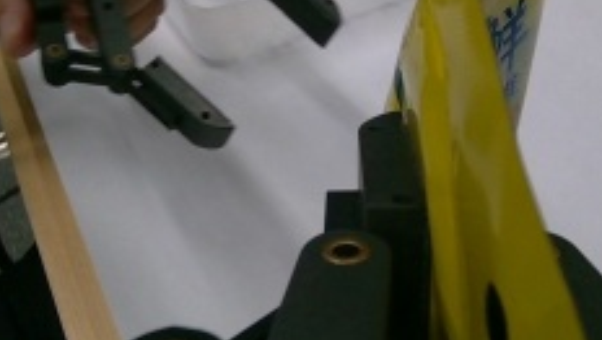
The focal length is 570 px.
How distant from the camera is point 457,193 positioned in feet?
0.24

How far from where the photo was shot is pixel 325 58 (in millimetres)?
403

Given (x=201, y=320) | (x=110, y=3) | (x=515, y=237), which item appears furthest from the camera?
(x=201, y=320)

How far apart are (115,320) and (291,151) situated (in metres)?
0.13

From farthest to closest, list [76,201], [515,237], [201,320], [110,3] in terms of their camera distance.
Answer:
1. [76,201]
2. [201,320]
3. [110,3]
4. [515,237]

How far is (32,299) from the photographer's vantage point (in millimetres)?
373

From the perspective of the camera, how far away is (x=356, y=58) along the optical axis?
401mm

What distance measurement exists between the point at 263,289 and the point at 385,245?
0.21 m

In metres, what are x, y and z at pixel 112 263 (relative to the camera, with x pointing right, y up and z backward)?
(-0.092, -0.046, -0.297)

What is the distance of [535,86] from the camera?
369 millimetres

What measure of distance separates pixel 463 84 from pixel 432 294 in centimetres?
3.1

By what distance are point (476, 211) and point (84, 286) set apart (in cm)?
25.8

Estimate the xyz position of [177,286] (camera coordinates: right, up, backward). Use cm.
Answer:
(-5.8, -5.6, -28.5)

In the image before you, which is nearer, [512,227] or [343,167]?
[512,227]

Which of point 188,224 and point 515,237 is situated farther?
point 188,224

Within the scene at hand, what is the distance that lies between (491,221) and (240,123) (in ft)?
1.00

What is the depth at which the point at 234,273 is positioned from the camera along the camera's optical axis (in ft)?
0.94

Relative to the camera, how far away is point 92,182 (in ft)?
1.10

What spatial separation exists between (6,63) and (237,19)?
0.570 feet

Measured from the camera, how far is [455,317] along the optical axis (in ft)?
0.24

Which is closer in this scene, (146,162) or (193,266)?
(193,266)

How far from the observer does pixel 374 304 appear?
0.06 m

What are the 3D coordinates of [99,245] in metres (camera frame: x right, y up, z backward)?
(-0.102, -0.038, -0.305)
